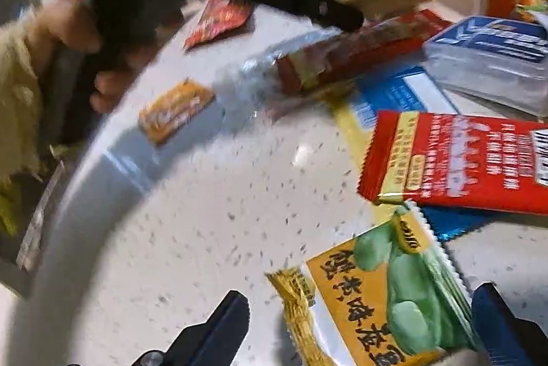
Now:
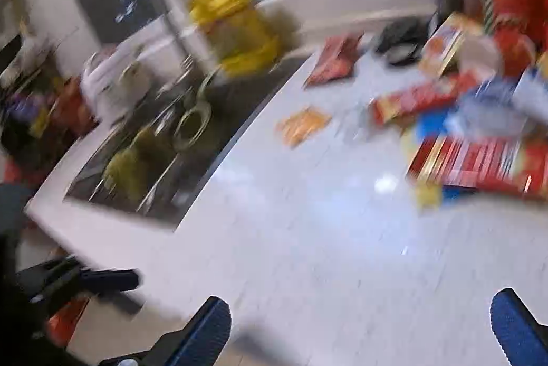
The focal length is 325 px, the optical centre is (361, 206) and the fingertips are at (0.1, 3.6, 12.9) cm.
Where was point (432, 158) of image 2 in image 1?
[401, 154]
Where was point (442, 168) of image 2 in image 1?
[427, 174]
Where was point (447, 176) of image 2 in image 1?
[442, 189]
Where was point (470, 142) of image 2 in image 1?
[467, 125]
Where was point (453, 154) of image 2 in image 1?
[441, 148]
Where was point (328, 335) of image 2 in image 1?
out of view
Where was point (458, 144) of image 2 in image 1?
[444, 128]
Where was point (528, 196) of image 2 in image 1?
out of view
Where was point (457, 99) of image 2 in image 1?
[423, 47]
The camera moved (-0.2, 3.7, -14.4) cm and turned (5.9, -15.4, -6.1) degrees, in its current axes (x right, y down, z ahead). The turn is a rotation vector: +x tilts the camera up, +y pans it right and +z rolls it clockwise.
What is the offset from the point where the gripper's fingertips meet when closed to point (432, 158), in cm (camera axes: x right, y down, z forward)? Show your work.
Same point in image 1: (401, 154)
Lens distortion: small
Corrected for the turn = (401, 154) rotated by (-5.9, 15.4, 6.1) degrees = (498, 195)
Parallax in x = 498 - 432 = 66 px
Pixels from centre = 498 - 361 = 137 px
Depth = (focal length * move right - pixels from centre * move ahead) / parallax = (325 * (-0.2) - 137 * (-14.4)) / 66 = (-65 - (-1972.8)) / 66 = 1907.8 / 66 = 28.9 cm
Right of the camera ≈ 6.5 cm
Down from the camera ≈ -4.4 cm
From the fingertips = (right, down, depth) - fingertips = (6.5, -4.4, 28.9) - (0.1, 3.6, 12.9) = (6.4, -8.0, 16.0) cm
Between the fingers? no
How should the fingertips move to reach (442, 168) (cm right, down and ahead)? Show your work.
Same point in image 1: (427, 174)
Lens distortion: small
Corrected for the turn = (427, 174) rotated by (-5.9, 15.4, 6.1) degrees = (527, 219)
Parallax in x = 527 - 442 = 85 px
Pixels from centre = 527 - 361 = 166 px
Depth = (focal length * move right - pixels from centre * move ahead) / parallax = (325 * (-0.2) - 166 * (-14.4)) / 85 = (-65 - (-2390.4)) / 85 = 2325.4 / 85 = 27.4 cm
Right of the camera ≈ 7.0 cm
Down from the camera ≈ -3.3 cm
From the fingertips = (right, down, depth) - fingertips = (7.0, -3.3, 27.4) - (0.1, 3.6, 12.9) = (6.9, -6.9, 14.5) cm
Between the fingers? no
